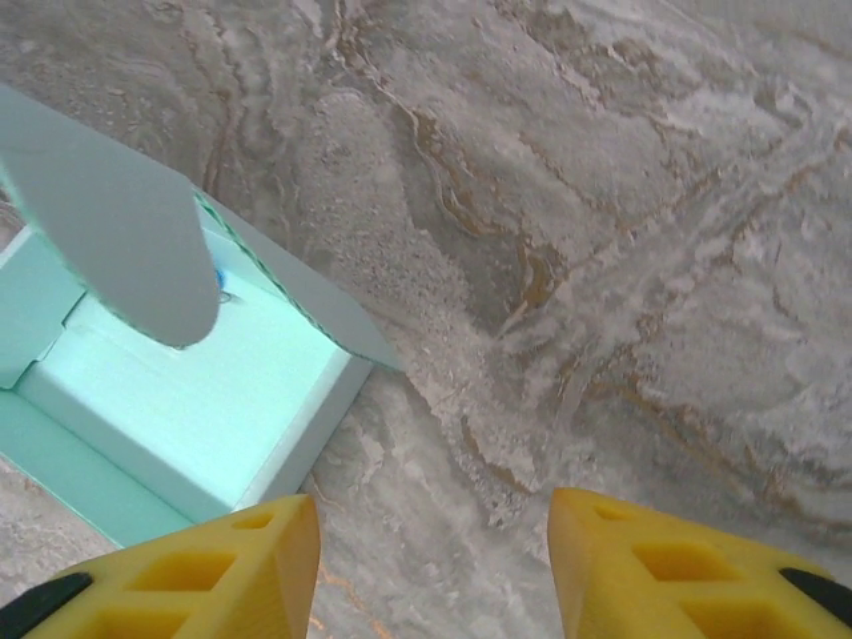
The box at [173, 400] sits 6.9 in from the gripper's fingertips.
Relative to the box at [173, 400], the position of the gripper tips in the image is lower.
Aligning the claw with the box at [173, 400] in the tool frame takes 4.4 in left and 2.2 in down.
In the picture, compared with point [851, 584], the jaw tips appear higher.
